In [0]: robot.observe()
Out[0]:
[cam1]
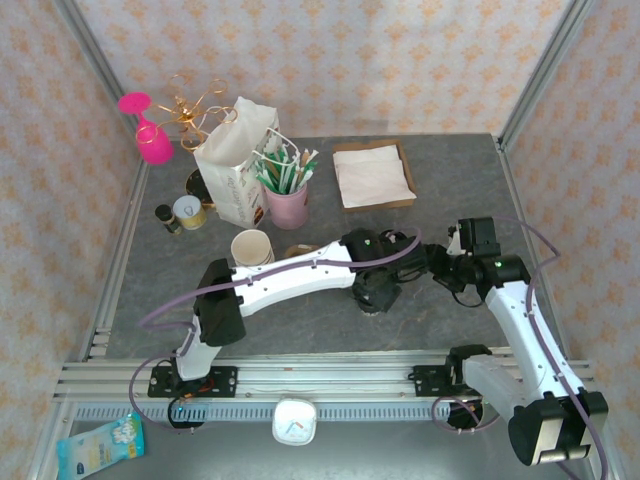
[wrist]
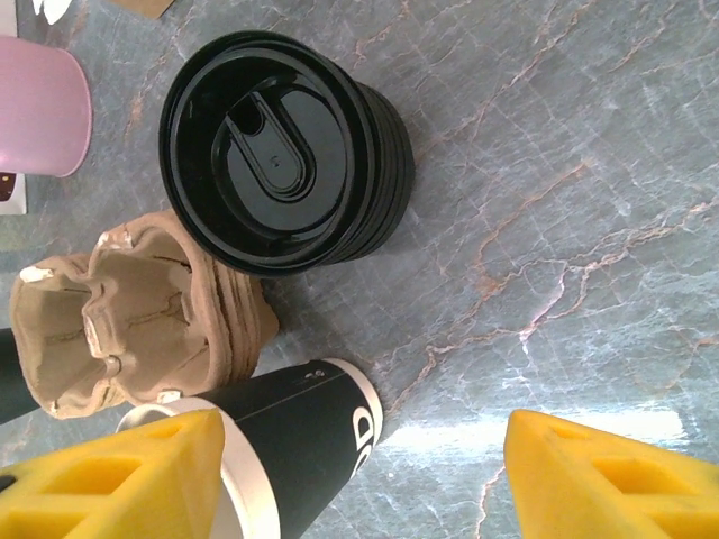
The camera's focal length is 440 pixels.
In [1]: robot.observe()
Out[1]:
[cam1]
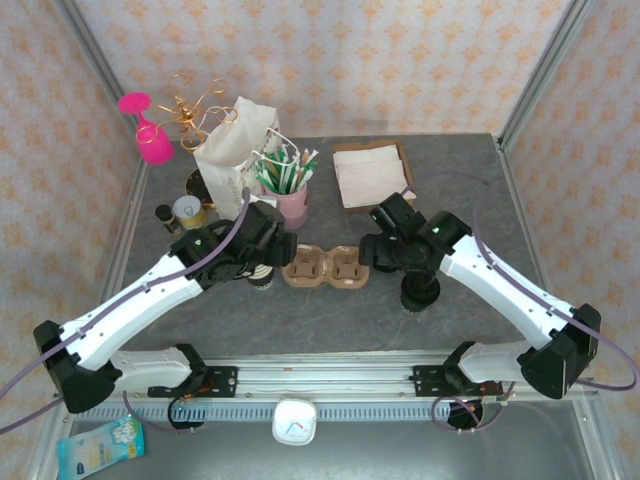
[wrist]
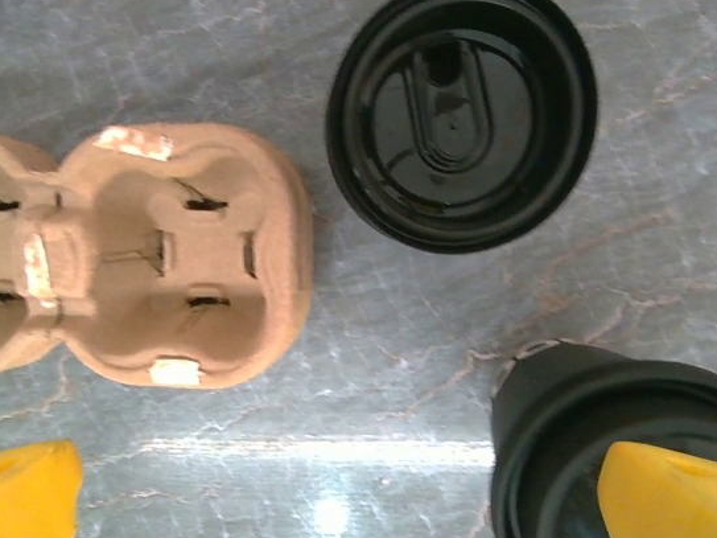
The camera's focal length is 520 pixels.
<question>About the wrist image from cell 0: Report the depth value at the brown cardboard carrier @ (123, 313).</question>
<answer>25.9 cm</answer>
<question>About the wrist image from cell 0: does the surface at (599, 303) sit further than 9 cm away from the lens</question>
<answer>Yes</answer>
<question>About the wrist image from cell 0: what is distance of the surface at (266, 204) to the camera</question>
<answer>18.9 cm</answer>
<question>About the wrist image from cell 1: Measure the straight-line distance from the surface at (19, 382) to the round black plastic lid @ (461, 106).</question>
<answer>28.3 cm</answer>
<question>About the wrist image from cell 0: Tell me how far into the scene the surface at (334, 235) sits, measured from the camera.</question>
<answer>16.2 cm</answer>
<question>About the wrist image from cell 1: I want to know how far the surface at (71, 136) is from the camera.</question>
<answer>27.4 cm</answer>
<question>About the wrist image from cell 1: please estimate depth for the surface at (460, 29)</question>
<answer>17.6 cm</answer>
